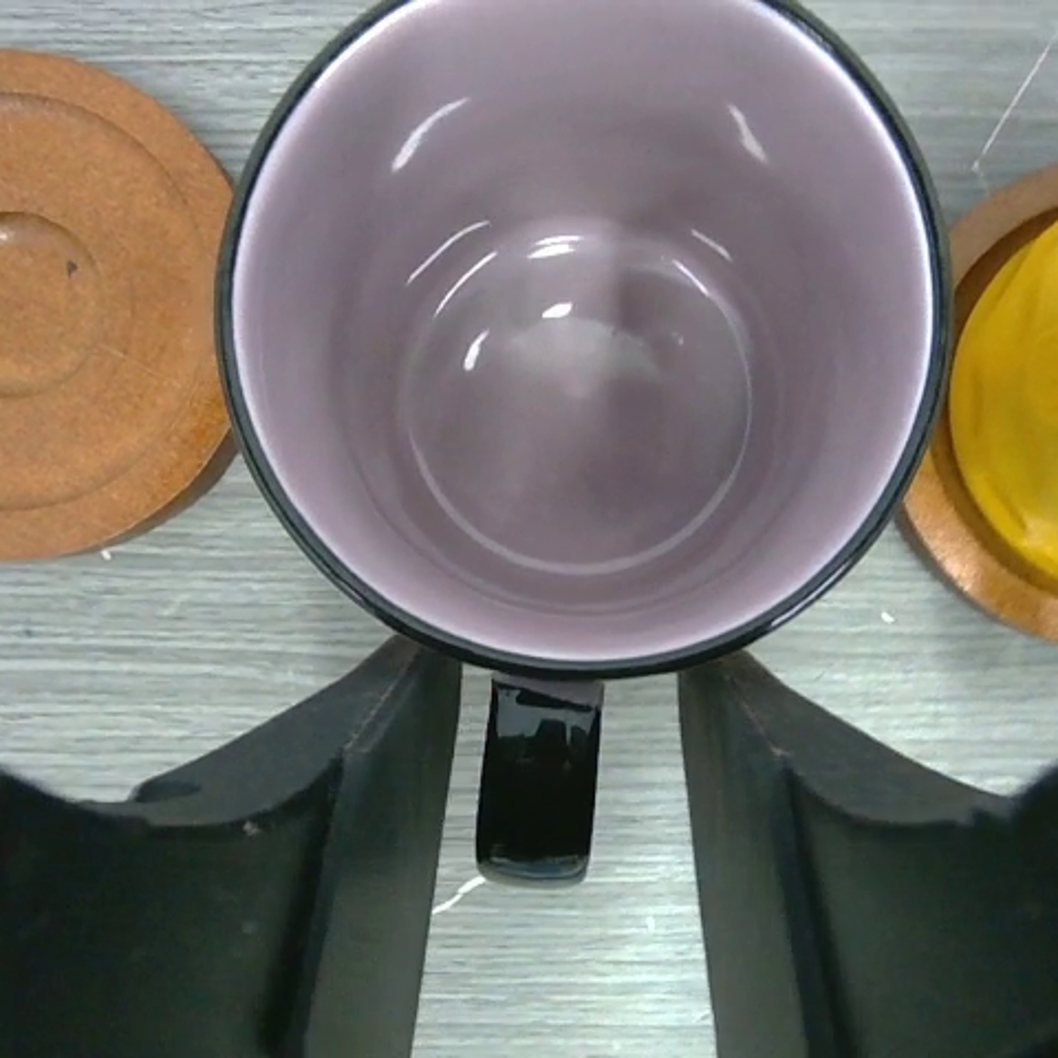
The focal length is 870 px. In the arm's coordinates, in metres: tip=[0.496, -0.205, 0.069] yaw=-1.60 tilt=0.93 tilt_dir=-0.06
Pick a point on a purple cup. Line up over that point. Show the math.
Purple cup: at (585, 287)
Where the gripper would land: (565, 630)
Error right in the image ≈ 0.002 m
Error up in the image ≈ 0.057 m
Image right, in the arm's axes = (cos(yaw), sin(yaw)) = (cos(-1.60), sin(-1.60)) = (-0.029, -1.000)
Image up, in the arm's axes = (-sin(yaw), cos(yaw)) = (1.000, -0.029)
Move = error right * image right + error up * image up = 0.002 * (-0.029, -1.000) + 0.057 * (1.000, -0.029) = (0.057, -0.004) m
Target = tip + move = (0.496, -0.205) + (0.057, -0.004) = (0.553, -0.209) m
Distance to move = sqrt(0.057^2 + (-0.004)^2) = 0.057 m
Already lined up (within 0.02 m)? 0.057 >= 0.02, so no
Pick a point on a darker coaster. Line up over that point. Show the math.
Darker coaster: at (51, 417)
Where the gripper would land: (565, 630)
Error right in the image ≈ -0.111 m
Error up in the image ≈ 0.043 m
Image right, in the arm's axes = (cos(yaw), sin(yaw)) = (cos(-1.60), sin(-1.60)) = (-0.029, -1.000)
Image up, in the arm's axes = (-sin(yaw), cos(yaw)) = (1.000, -0.029)
Move = error right * image right + error up * image up = -0.111 * (-0.029, -1.000) + 0.043 * (1.000, -0.029) = (0.046, 0.110) m
Target = tip + move = (0.496, -0.205) + (0.046, 0.110) = (0.542, -0.095) m
Distance to move = sqrt(0.046^2 + 0.110^2) = 0.119 m
Already lined up (within 0.02 m)? 0.119 >= 0.02, so no
